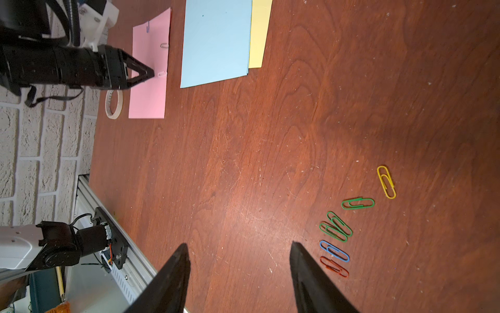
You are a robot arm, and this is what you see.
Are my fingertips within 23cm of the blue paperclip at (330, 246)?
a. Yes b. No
a. Yes
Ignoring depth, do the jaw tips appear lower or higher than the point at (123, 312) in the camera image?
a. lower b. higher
b. higher
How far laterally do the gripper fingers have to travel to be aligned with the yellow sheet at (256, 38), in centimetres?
right: 1.8cm
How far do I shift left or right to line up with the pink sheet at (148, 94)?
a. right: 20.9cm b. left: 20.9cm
b. left: 20.9cm
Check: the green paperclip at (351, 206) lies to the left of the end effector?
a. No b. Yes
a. No
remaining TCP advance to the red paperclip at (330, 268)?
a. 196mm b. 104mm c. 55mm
c. 55mm
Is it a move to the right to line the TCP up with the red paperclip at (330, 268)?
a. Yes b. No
a. Yes
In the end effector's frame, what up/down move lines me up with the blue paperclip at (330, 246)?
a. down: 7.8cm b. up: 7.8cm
a. down: 7.8cm
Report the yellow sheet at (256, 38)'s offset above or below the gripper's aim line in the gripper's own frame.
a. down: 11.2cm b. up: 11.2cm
b. up: 11.2cm
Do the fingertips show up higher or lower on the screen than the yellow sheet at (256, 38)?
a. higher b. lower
b. lower
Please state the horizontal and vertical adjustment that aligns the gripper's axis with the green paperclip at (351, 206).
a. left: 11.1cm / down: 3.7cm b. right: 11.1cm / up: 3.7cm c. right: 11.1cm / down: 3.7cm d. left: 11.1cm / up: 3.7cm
c. right: 11.1cm / down: 3.7cm
